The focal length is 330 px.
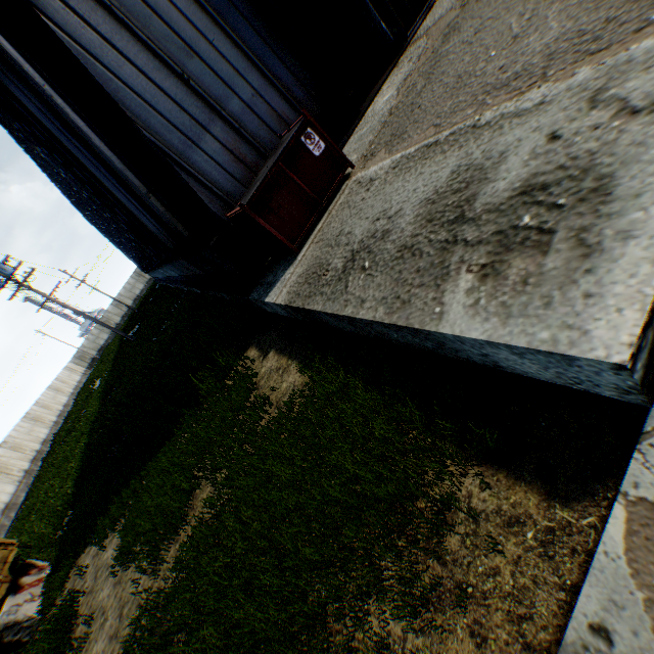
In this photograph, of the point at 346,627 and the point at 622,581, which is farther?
the point at 346,627

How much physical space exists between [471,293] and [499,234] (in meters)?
0.53

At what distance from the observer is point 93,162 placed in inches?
288

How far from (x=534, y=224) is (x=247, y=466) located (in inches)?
158

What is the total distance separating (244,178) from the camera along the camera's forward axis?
21.6ft

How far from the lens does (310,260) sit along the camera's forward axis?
16.8 ft

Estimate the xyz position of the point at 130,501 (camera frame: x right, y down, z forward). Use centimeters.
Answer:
(-440, 390, 731)

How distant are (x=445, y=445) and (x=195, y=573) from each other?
3605 millimetres

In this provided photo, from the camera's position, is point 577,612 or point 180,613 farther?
point 180,613

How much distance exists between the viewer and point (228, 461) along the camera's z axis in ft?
16.5

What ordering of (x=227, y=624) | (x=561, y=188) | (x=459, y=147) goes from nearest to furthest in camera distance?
(x=561, y=188) < (x=227, y=624) < (x=459, y=147)

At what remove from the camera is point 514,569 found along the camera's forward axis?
193 cm

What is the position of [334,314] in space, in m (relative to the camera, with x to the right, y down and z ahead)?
(0.09, -0.15, 3.71)

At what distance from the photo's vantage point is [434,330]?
2432 millimetres

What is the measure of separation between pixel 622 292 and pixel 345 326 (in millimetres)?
2681

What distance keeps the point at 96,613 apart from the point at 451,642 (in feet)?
22.5

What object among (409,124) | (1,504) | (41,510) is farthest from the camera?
(1,504)

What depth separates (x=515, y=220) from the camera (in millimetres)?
2414

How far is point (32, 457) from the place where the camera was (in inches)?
1165

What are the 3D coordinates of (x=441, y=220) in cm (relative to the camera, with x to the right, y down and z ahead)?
(109, -101, 309)

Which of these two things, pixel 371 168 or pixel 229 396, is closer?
pixel 371 168

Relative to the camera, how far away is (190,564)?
14.2 feet

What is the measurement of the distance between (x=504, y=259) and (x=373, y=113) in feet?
19.9
